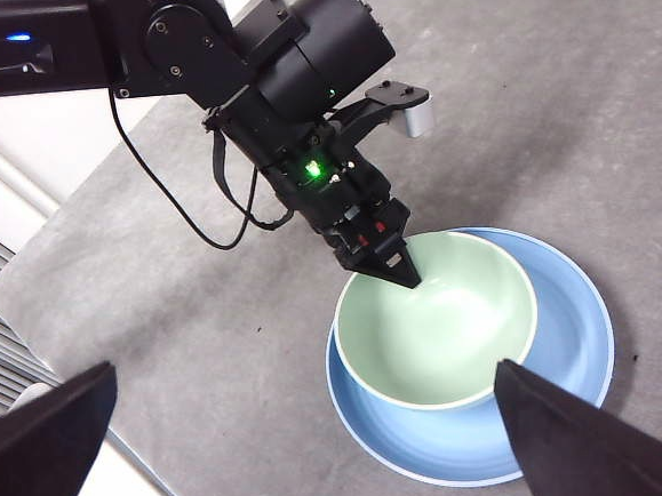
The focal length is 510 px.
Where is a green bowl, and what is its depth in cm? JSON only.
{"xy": [433, 312], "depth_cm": 38.9}
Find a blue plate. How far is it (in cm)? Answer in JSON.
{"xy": [571, 375], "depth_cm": 34.3}
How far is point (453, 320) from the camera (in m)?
0.381
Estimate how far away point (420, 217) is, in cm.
47.8
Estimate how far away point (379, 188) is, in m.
0.341
